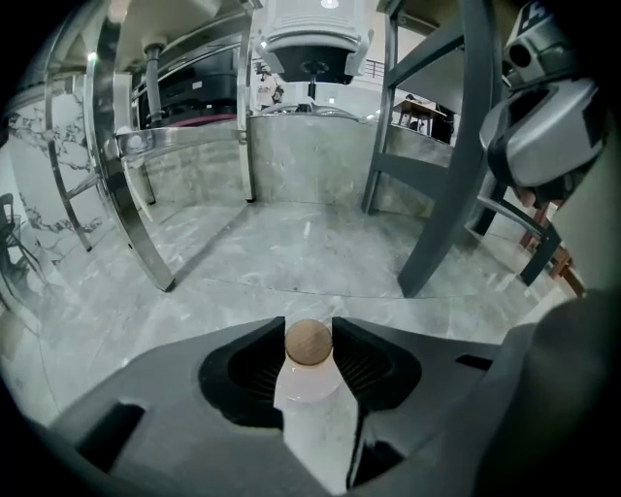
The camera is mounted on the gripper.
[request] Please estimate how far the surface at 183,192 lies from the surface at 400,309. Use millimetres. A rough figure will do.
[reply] 935 mm.
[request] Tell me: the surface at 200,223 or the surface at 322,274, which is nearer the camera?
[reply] The surface at 322,274.
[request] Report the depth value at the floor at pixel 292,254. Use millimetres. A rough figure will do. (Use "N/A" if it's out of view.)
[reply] 321 mm.
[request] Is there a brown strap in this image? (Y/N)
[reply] N.
